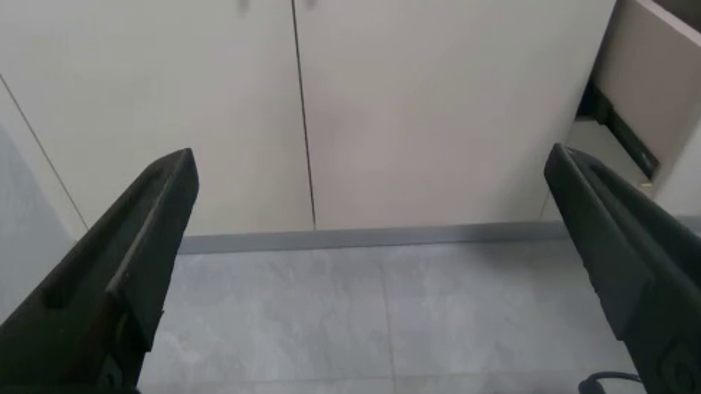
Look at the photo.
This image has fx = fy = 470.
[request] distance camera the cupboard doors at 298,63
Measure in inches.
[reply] Around 23.9in
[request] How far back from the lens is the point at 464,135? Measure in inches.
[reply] Around 27.9in
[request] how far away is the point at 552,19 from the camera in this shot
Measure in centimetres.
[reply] Around 59.2cm
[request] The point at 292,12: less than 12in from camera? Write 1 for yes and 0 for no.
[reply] 0
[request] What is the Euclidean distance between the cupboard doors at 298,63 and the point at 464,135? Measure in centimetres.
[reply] Around 27.3cm
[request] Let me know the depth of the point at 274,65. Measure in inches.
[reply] Around 23.8in
